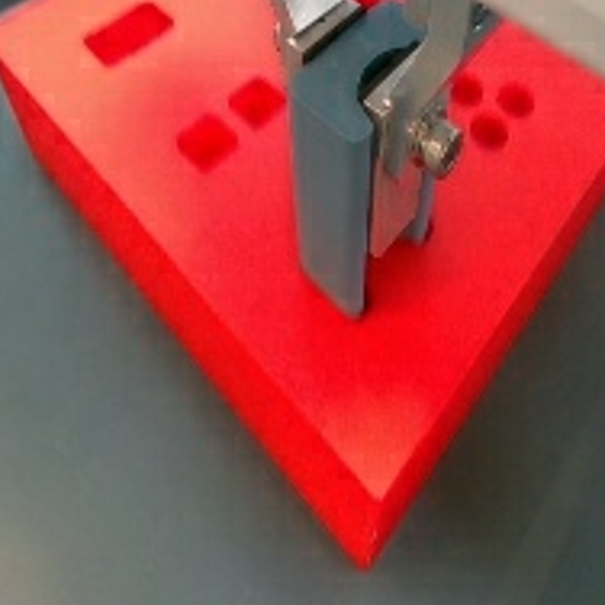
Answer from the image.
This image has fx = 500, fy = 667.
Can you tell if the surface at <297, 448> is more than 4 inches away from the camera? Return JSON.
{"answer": true}
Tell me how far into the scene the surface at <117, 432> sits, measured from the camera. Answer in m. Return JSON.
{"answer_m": 0.187}
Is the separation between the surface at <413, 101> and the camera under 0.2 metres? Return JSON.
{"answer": true}
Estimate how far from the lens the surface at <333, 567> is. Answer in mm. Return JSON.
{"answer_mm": 163}
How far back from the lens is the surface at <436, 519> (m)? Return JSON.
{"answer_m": 0.169}
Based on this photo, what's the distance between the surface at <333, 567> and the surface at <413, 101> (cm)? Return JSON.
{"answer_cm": 11.3}
